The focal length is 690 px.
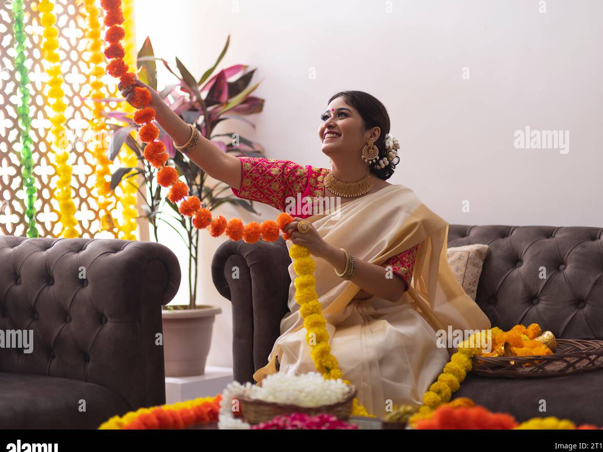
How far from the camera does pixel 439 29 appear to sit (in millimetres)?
3535

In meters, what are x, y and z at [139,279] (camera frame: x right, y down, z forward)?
(-0.57, 0.19, 2.44)

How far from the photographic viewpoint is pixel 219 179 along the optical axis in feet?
9.01

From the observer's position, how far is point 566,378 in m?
2.23

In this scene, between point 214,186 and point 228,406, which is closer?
point 228,406

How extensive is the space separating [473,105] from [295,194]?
1158 millimetres

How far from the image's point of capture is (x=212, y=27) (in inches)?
181

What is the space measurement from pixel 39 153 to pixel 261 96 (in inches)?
53.6

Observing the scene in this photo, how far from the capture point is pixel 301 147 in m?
4.15

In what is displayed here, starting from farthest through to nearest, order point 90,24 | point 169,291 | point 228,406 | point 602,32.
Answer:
point 90,24 → point 602,32 → point 169,291 → point 228,406

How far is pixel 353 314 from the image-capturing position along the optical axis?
251cm

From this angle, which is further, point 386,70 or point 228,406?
point 386,70

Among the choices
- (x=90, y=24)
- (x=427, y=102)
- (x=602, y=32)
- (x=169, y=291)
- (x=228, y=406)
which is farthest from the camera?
(x=90, y=24)

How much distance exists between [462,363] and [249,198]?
1.08 m

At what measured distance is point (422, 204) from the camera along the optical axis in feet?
8.53

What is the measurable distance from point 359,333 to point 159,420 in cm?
95

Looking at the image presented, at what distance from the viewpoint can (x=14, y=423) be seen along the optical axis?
2.07 m

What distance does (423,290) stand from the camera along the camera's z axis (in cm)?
266

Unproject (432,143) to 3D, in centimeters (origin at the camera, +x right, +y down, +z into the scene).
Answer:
(67, -42, 355)

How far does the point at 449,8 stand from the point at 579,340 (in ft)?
5.97

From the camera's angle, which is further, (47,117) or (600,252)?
(47,117)

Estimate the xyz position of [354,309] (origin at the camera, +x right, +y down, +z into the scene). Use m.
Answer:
(0.19, 0.31, 2.53)

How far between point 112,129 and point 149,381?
90.5 inches
